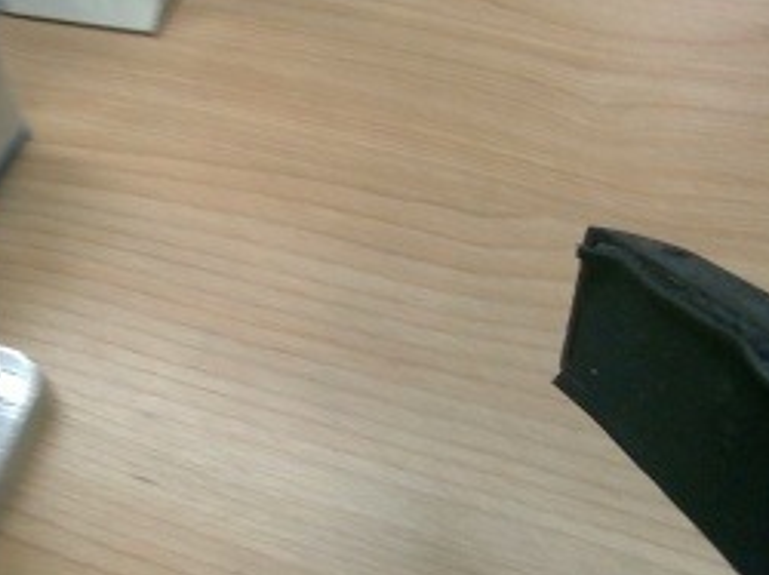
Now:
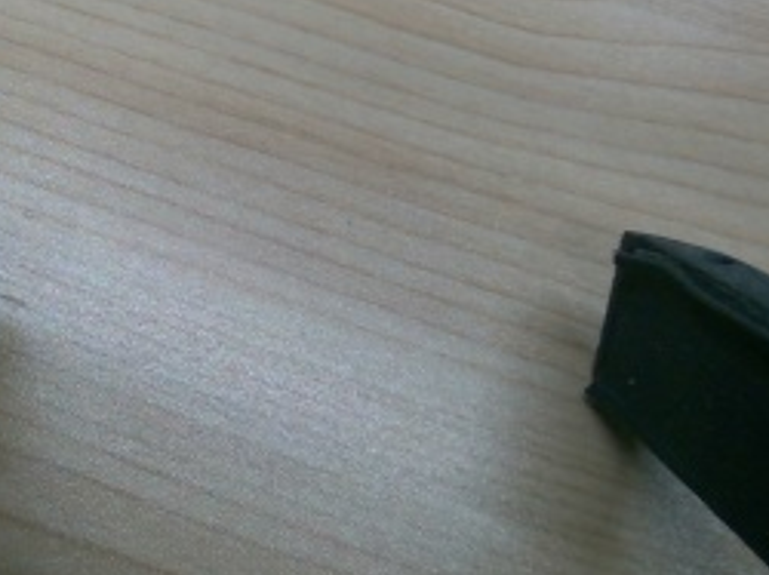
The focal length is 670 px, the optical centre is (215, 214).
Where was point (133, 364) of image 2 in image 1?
[230, 521]
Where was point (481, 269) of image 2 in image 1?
[464, 433]
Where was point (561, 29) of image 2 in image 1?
[508, 242]
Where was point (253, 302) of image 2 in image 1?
[307, 470]
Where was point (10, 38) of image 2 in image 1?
[120, 284]
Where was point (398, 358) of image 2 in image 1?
[411, 504]
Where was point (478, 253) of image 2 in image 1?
[461, 422]
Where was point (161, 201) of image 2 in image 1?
[237, 399]
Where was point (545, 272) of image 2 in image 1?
[510, 432]
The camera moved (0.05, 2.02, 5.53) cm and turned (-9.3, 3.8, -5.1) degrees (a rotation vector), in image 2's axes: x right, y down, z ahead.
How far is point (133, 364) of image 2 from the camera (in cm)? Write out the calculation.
In image 1: (230, 521)
Lens distortion: small
Without the rotation = (230, 521) rotated by (9.3, -3.8, 5.1) degrees = (165, 396)
Disparity in x = 165 - 133 = 32 px
Pixels from centre = 165 - 215 = -50 px
Depth = (focal length * move right - pixels from centre * move ahead) / disparity = (670 * 0.05 - (-50) * 5.53) / 32 = (33.5 - (-276.5)) / 32 = 310 / 32 = 9.7 cm
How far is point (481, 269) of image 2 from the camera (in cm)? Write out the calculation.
In image 1: (464, 433)
Lens distortion: small
Without the rotation = (464, 433) rotated by (9.3, -3.8, 5.1) degrees = (391, 332)
Disparity in x = 391 - 481 = -90 px
Pixels from centre = 391 - 215 = 176 px
Depth = (focal length * move right - pixels from centre * move ahead) / disparity = (670 * 0.05 - 176 * 5.53) / (-90) = (33.5 - 973.28) / (-90) = -939.78 / (-90) = 10.4 cm
